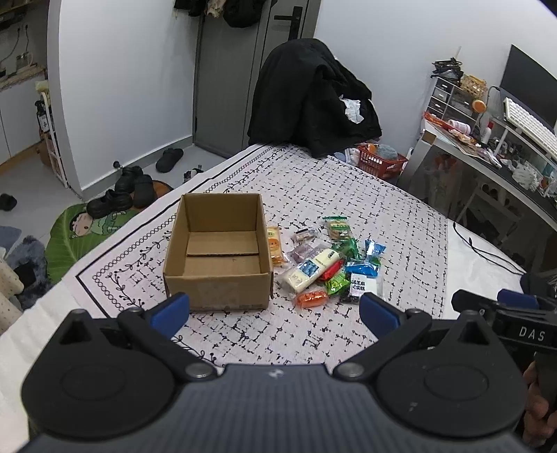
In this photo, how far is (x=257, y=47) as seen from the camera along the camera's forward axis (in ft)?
3.75

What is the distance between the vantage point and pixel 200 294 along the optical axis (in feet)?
1.16

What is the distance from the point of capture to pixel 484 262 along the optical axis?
574 millimetres

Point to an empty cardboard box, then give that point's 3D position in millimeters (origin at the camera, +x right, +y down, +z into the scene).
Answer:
(218, 251), at (-106, 36, 487)

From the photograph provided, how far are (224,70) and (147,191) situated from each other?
85.0cm

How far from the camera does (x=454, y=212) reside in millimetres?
933

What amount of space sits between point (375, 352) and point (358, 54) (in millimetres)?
1256

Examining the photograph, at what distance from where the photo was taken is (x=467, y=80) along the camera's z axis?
664mm

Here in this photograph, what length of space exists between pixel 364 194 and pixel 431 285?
325mm

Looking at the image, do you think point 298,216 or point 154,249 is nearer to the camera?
point 154,249

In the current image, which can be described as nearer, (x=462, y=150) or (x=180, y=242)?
(x=180, y=242)

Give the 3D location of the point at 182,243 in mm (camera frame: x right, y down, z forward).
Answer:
(-166, 20, 450)

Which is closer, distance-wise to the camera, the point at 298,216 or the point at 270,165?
the point at 298,216

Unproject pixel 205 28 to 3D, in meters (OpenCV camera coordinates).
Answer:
(-0.424, -1.260, 1.196)

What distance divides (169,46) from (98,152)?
73.3cm

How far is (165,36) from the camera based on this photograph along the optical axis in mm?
1059

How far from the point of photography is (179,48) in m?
1.19

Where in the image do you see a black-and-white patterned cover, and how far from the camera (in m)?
[348, 195], 0.682 m

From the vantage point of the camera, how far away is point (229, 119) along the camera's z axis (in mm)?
1497
